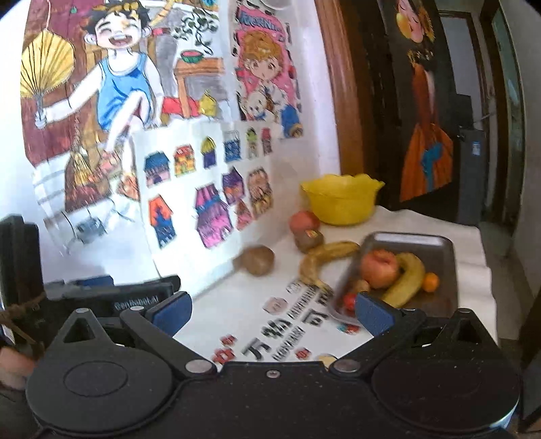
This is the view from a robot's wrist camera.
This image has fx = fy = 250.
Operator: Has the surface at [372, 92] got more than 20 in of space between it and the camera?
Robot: yes
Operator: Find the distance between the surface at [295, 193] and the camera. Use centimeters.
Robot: 68.1 cm
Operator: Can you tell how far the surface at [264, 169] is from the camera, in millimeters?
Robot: 561 mm
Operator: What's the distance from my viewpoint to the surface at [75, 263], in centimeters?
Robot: 26.1 cm
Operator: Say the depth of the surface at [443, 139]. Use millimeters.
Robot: 1057 mm
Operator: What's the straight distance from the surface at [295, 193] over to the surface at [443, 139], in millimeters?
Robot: 1006 mm
